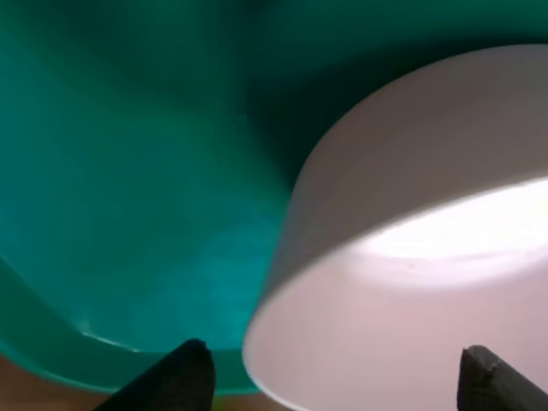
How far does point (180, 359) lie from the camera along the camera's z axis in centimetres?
8.5

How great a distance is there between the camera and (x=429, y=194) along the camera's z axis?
6.5 cm

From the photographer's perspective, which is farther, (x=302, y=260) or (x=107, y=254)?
(x=107, y=254)

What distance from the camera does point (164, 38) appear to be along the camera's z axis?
96 millimetres

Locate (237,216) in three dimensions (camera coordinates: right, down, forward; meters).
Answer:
(-0.010, 0.003, 0.139)

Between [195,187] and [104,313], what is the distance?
0.087 m

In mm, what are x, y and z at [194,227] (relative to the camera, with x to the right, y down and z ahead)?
(-24, 7, 144)

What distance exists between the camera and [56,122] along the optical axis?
4.52 inches

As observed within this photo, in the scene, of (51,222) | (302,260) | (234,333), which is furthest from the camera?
(234,333)

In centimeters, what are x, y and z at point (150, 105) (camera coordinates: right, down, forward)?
(-2.8, -2.3, 10.9)

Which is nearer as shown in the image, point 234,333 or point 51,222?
point 51,222

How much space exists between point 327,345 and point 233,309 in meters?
0.062

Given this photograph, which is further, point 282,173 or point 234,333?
point 234,333

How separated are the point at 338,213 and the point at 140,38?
55 mm

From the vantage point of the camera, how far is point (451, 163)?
2.63 inches

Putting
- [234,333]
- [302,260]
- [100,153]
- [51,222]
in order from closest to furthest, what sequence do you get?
1. [302,260]
2. [100,153]
3. [51,222]
4. [234,333]

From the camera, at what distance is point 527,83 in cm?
7.6

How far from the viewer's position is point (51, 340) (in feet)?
0.625

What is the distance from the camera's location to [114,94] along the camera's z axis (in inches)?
4.23

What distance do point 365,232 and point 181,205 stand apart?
0.258 feet

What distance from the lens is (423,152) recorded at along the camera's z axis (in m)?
0.073

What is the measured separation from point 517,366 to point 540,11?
4.18 inches

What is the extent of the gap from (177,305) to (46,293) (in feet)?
0.149
